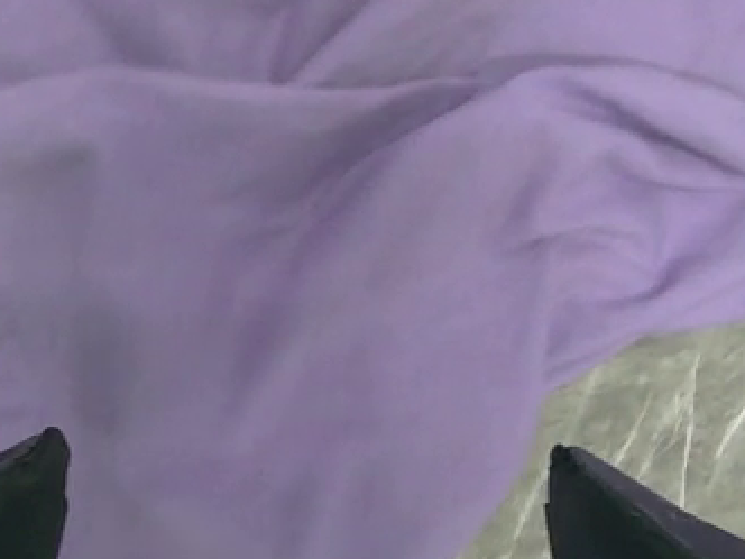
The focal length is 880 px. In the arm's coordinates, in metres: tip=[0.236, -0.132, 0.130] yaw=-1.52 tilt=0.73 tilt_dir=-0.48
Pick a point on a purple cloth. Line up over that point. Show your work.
Purple cloth: pixel (281, 138)
Where the gripper would land: (154, 315)
Offset right in the picture ≈ 0.039 m
Offset up in the picture ≈ 0.050 m
Picture right, in the arm's axes = (cos(yaw), sin(yaw)) = (cos(-1.52), sin(-1.52)) = (0.051, -0.999)
Picture up, in the arm's axes = (-sin(yaw), cos(yaw)) = (0.999, 0.051)
Move = offset right × picture right + offset up × picture up = 0.039 × (0.051, -0.999) + 0.050 × (0.999, 0.051) = (0.052, -0.036) m
New position = tip + move = (0.236, -0.132) + (0.052, -0.036) = (0.288, -0.168) m
Length of the move = √(0.052² + (-0.036)²) = 0.063 m
Already lined up (within 0.02 m)? 0.063 ≥ 0.02, so no
